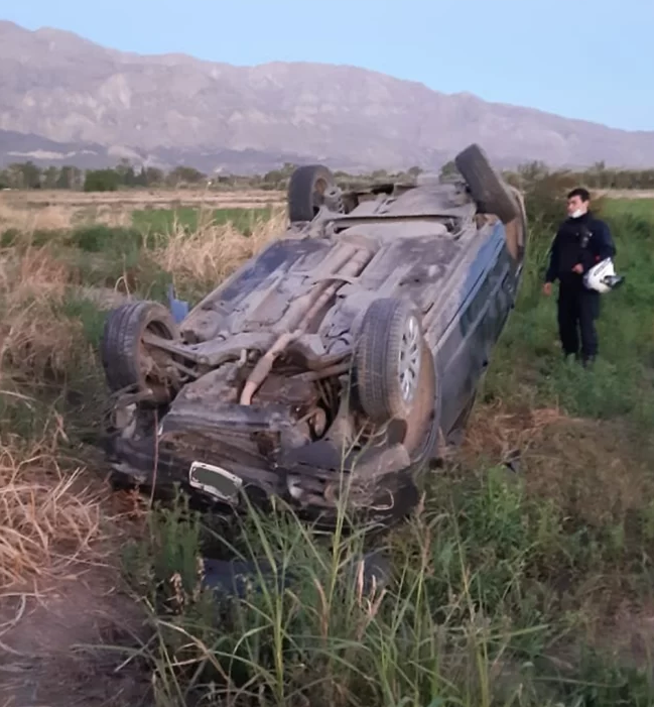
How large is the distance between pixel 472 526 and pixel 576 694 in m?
1.44

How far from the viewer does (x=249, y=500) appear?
448 cm

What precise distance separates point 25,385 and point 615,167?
41524 millimetres

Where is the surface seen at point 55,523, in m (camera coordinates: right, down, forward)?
(-1.42, 0.89, 4.94)

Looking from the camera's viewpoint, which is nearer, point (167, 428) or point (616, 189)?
point (167, 428)

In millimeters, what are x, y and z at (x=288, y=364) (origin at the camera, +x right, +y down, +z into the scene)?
(-207, 60, 5077)

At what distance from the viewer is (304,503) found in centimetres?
438

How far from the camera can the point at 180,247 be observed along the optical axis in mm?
12137

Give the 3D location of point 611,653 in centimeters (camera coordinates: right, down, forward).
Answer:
(103, 109, 343)

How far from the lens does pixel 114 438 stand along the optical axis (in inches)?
195

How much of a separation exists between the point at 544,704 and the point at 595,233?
5.47 m

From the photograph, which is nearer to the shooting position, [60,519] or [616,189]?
[60,519]

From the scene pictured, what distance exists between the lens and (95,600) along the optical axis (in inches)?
173

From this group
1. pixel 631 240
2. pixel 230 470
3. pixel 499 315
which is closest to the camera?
pixel 230 470

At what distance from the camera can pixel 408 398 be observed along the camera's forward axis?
15.6 ft

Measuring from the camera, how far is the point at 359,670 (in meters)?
3.03

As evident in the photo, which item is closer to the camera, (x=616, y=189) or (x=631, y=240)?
(x=631, y=240)

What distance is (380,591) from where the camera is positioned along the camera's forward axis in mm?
3731

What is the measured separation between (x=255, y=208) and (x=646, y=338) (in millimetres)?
10000

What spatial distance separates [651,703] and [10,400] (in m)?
4.40

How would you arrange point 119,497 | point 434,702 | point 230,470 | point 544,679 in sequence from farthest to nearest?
point 119,497
point 230,470
point 544,679
point 434,702

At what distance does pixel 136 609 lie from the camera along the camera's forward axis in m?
4.24

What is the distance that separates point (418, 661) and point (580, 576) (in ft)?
5.66
